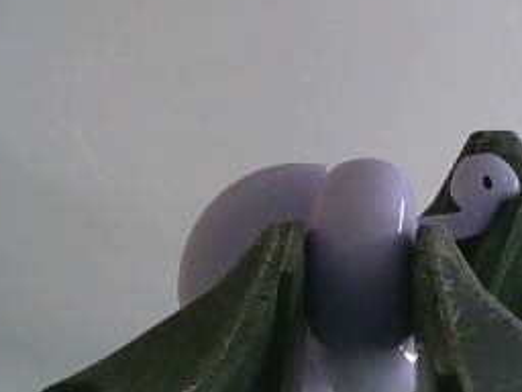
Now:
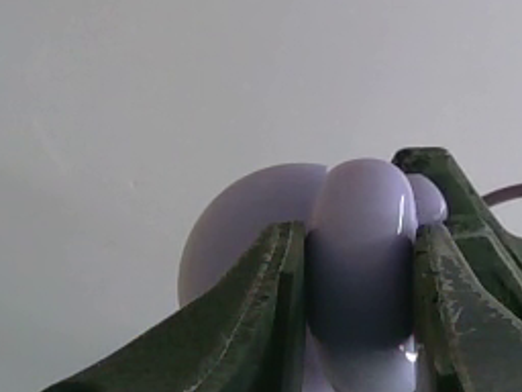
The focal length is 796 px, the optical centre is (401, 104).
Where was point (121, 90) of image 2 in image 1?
[161, 101]
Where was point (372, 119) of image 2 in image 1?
[404, 131]
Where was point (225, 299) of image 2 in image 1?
on the gripper
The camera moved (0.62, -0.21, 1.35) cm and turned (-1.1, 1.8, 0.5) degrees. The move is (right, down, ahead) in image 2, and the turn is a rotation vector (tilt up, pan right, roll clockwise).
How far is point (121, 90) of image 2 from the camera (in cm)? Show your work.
In image 1: (161, 101)
Lens distortion: small
Without the rotation = (161, 101) rotated by (1.1, -1.8, -0.5) degrees = (133, 88)
Disparity in x = 133 - 121 = 12 px
Pixels from centre = 133 - 401 = -268 px
Depth = (focal length * move right - pixels from centre * move ahead) / disparity = (796 * 0.62 - (-268) * 1.35) / 12 = (493.52 - (-361.8)) / 12 = 855.32 / 12 = 71.3 cm
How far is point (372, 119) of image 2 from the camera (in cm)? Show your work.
In image 1: (404, 131)
Lens distortion: small
Without the rotation = (404, 131) rotated by (1.1, -1.8, -0.5) degrees = (379, 116)
Disparity in x = 379 - 372 = 7 px, too small to triangulate
Depth by eye ≈ 77.0 cm
